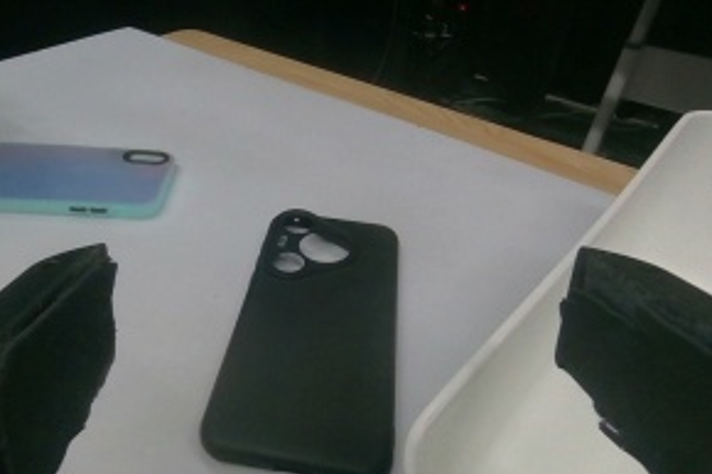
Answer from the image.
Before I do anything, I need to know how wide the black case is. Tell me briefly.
2.9 inches wide.

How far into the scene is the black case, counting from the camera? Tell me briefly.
It's roughly 9.7 inches from the lens.

